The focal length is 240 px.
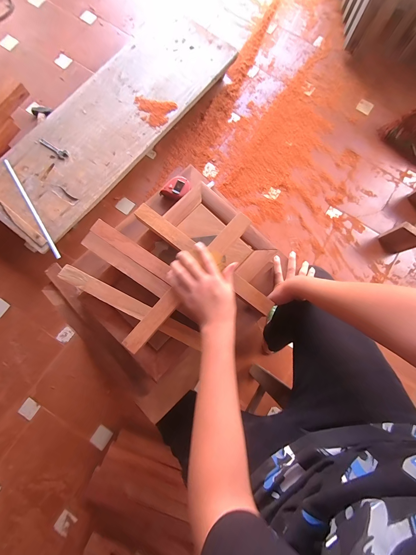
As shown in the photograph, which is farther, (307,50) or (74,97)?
(307,50)

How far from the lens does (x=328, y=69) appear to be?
1287mm

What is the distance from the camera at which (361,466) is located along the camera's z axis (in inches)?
11.01

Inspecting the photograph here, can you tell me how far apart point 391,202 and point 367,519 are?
140.8 cm

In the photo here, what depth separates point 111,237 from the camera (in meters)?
0.499

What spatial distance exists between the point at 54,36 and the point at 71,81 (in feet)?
1.065

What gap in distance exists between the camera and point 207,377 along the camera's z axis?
37.2 cm

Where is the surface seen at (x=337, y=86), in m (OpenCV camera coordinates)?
(0.666, -0.984, 1.260)

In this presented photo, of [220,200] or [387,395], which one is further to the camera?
[220,200]

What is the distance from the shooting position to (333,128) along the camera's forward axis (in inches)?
48.56

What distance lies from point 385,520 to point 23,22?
7.584 feet

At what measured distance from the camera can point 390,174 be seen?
3.963 feet

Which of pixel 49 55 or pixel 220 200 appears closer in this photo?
pixel 220 200

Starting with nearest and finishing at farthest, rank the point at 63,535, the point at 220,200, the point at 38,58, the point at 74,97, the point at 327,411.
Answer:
the point at 327,411 → the point at 220,200 → the point at 63,535 → the point at 74,97 → the point at 38,58

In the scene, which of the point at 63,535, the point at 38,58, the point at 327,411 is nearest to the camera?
the point at 327,411

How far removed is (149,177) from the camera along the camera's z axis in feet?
3.828

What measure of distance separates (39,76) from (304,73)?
139.6cm

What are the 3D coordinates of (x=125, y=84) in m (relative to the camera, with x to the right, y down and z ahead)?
(-0.380, -0.893, 1.129)

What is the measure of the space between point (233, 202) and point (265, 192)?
0.160 m

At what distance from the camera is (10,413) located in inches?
38.25

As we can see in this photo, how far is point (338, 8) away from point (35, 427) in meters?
2.620

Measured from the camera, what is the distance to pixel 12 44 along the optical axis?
1337mm

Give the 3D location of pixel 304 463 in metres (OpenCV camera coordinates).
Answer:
(0.131, 0.252, 0.331)
